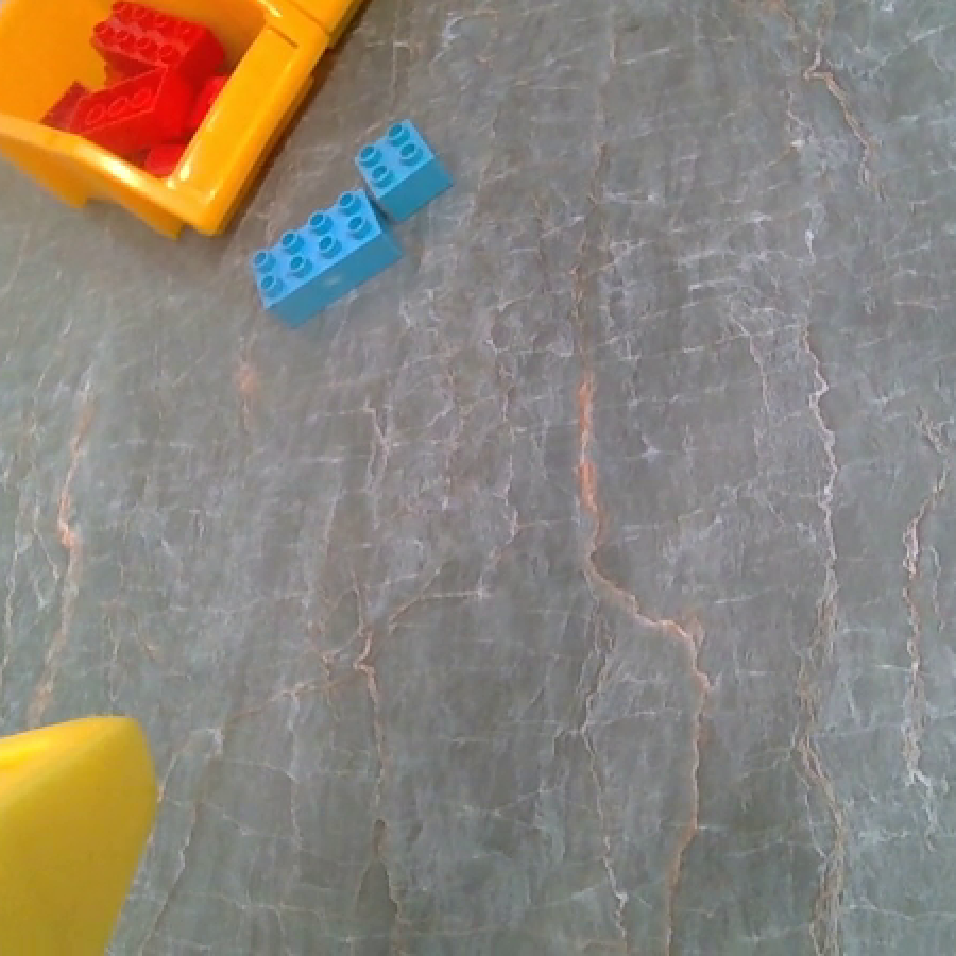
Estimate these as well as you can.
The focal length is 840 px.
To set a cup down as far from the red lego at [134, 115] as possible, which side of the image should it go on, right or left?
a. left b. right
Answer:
b
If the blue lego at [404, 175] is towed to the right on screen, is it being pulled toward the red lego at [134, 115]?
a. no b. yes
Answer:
a
